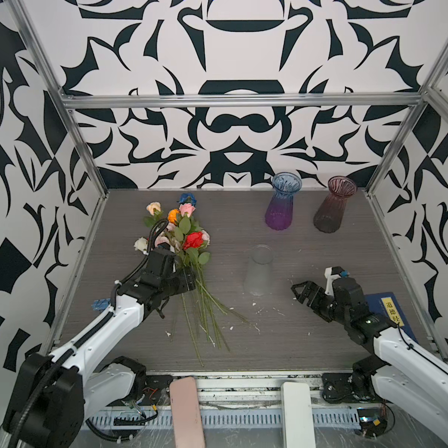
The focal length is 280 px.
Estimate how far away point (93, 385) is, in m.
0.524
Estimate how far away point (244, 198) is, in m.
1.228
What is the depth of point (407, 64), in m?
0.890
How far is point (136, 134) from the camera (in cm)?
107.9
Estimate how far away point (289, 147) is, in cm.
113.5
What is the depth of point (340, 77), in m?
0.925
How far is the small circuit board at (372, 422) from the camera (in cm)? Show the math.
True size ~ 6.8 cm
Edges: (358, 422), (386, 422)
Size in pixels = 386 - 358 = 28 px
Depth = focal length * true size / size in pixels = 280 * 6.8 / 28 = 68.0 cm
